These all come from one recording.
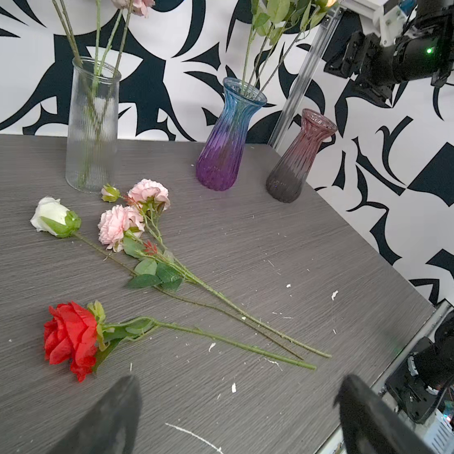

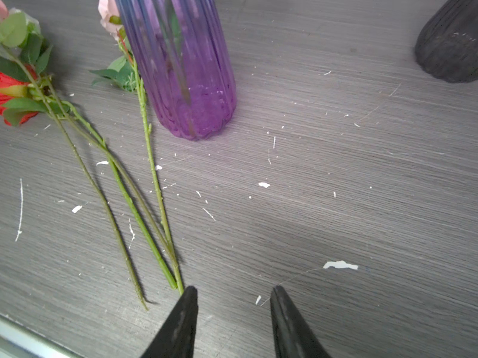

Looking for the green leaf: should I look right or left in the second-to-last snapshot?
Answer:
left
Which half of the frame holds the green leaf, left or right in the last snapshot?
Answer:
left
